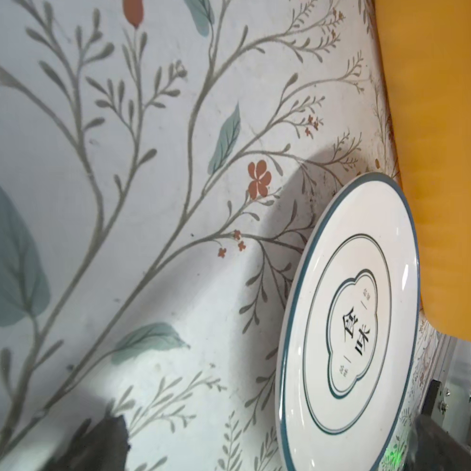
[request] Which direction and how far sideways to align the fingertips with the plate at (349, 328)?
A) 5.5 cm left
B) 5.5 cm right
[reply] B
[request] Which direction and how far sideways to align the fingertips with the yellow plastic bin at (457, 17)?
A) 10.2 cm right
B) 10.2 cm left
[reply] A
[request] Report the distance the plate lies ahead of the fingertips along the gripper's heading.
A) 10.0 cm
B) 6.4 cm
[reply] A
